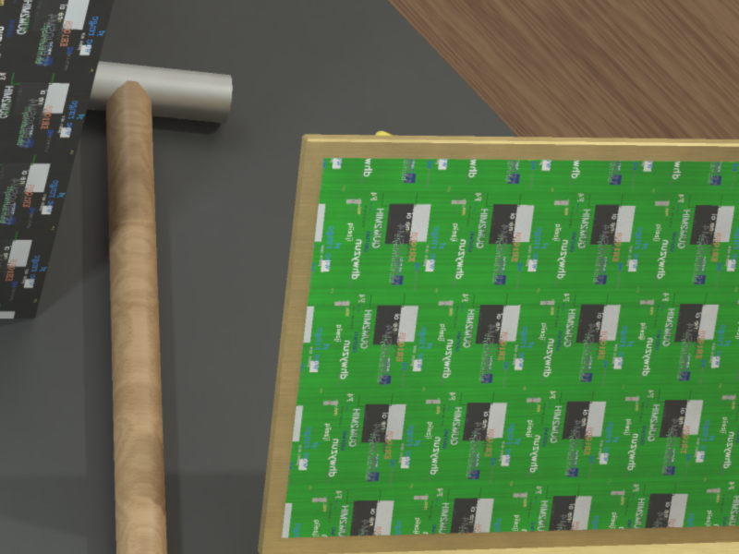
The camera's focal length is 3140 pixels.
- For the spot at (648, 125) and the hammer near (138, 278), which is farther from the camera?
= spot at (648, 125)
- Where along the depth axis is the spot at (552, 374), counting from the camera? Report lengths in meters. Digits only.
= 1.55
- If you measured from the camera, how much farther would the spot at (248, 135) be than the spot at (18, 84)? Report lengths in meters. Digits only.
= 0.26
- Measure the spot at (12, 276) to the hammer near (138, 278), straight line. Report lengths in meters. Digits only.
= 0.07
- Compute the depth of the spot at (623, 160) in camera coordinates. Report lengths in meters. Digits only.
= 1.52
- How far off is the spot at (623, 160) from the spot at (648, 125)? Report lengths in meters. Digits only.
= 1.25
